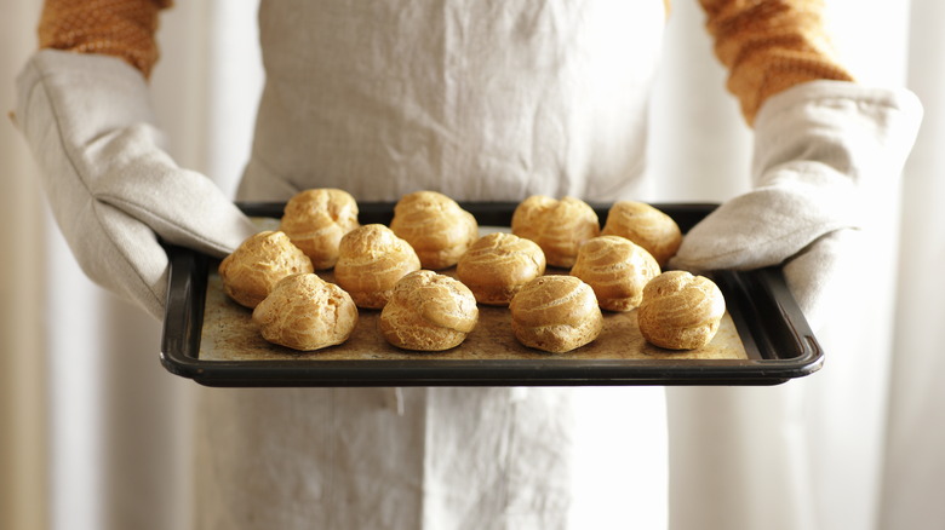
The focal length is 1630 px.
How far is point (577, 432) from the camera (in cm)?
116.4
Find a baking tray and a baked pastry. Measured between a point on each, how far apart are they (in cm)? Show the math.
Baking tray: pixel (491, 352), depth: about 100.7 cm
Baked pastry: pixel (305, 314), depth: about 98.1 cm
Offset across the image: about 11.5 cm
Depth offset = 100.7 - 98.1 = 2.6 cm
Total distance = sqrt(offset across the image^2 + depth offset^2) = sqrt(11.5^2 + 2.6^2) = 11.8 cm
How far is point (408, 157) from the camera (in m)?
1.178
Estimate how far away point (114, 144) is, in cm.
114.3
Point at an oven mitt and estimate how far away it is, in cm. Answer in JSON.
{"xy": [118, 176], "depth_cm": 109.1}
